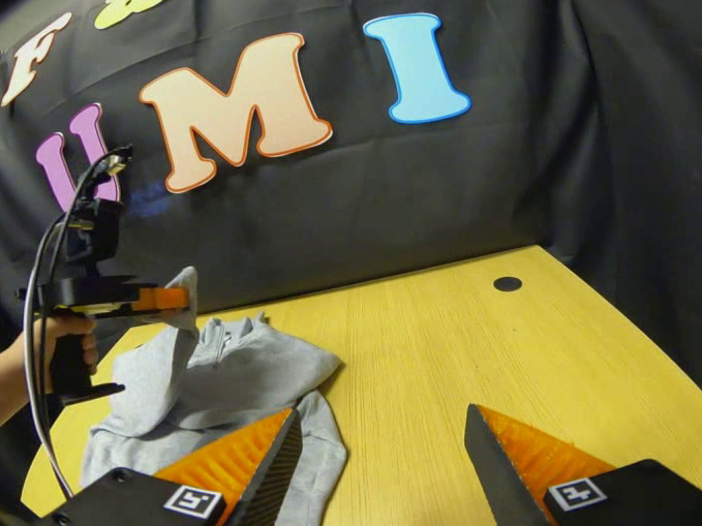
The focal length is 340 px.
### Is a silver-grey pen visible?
No

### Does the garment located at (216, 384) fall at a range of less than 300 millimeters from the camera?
No

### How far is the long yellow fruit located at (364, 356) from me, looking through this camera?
No long yellow fruit in view

